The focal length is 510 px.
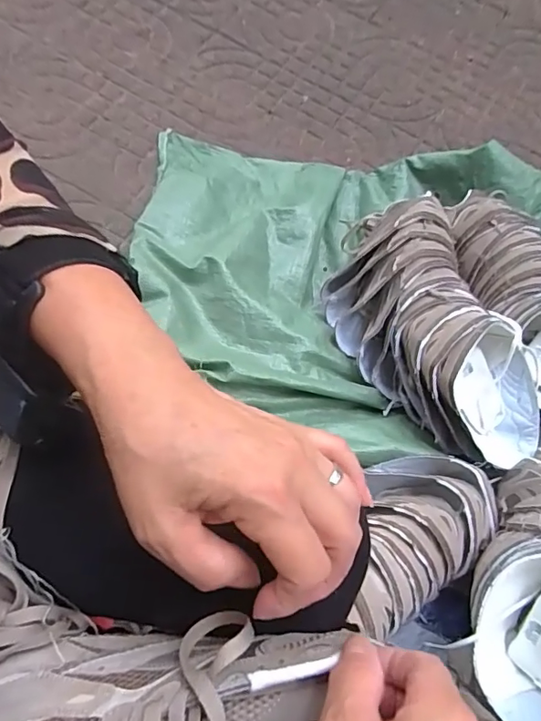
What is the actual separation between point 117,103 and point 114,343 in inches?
42.48

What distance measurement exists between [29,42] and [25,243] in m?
1.22

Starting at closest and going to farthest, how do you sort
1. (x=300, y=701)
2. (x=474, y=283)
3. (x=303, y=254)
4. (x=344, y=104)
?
(x=300, y=701), (x=474, y=283), (x=303, y=254), (x=344, y=104)

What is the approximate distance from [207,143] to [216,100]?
0.16 metres

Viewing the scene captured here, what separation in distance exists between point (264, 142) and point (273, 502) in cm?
103.0

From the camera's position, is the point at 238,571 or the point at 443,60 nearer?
the point at 238,571

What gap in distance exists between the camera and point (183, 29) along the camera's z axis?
1.27 metres

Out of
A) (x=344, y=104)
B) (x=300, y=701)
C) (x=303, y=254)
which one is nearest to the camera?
(x=300, y=701)

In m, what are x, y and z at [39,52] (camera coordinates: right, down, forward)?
(-0.470, -0.629, 1.230)

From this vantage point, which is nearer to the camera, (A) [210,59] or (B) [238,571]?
(B) [238,571]

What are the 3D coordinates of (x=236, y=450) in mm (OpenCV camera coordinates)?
(-12, 39, 206)

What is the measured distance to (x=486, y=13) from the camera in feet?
4.10

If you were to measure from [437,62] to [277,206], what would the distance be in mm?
583

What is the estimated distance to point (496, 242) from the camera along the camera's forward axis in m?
0.80

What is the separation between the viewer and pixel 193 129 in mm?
1116

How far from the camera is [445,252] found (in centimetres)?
78.9

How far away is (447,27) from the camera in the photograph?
4.040 feet

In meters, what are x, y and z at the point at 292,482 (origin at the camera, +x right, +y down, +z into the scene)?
(0.010, 0.053, 0.207)

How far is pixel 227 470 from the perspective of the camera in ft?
0.66

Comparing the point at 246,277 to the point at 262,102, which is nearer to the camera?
the point at 246,277

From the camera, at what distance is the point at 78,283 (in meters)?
0.24

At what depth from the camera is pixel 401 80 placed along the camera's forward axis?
1173mm

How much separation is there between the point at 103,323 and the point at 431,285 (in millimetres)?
612
